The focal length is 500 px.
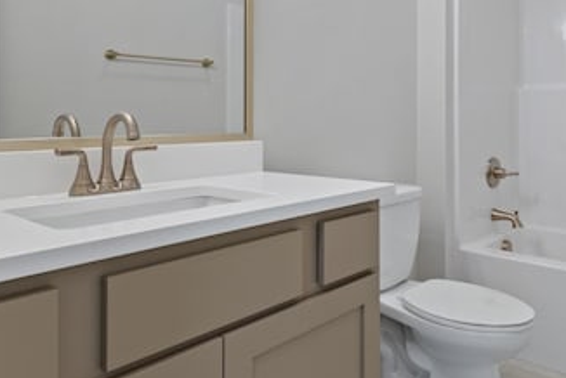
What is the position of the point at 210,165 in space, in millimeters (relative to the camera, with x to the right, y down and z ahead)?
(-192, -74, 1501)

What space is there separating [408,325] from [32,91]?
4.17 feet

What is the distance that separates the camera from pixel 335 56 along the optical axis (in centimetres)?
182

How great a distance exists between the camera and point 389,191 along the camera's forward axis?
1.23 m

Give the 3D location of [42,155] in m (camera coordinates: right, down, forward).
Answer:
(-0.51, -0.08, 1.23)

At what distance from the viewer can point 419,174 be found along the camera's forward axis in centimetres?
220

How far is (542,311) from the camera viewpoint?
78.3 inches

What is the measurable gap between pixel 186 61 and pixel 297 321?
81 centimetres

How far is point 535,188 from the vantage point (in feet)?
8.51

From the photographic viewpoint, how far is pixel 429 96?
213 centimetres

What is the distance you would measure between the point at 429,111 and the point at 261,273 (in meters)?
1.43

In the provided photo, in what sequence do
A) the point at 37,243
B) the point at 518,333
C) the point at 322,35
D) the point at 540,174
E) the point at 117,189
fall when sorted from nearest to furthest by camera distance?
the point at 37,243 < the point at 117,189 < the point at 518,333 < the point at 322,35 < the point at 540,174

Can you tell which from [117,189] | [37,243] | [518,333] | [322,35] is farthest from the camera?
[322,35]

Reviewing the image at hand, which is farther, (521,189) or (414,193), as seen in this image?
(521,189)

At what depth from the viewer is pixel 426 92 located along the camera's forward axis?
214 centimetres

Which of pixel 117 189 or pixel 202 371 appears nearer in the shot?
pixel 202 371

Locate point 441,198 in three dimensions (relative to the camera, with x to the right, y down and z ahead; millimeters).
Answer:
(698, 43, 2137)

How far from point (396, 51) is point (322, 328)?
1348 millimetres

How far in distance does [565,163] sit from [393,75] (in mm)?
1163

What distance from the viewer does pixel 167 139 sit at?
1426 millimetres

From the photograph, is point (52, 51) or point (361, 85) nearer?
point (52, 51)

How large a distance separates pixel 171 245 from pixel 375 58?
4.56ft

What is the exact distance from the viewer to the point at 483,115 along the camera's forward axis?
2307 mm
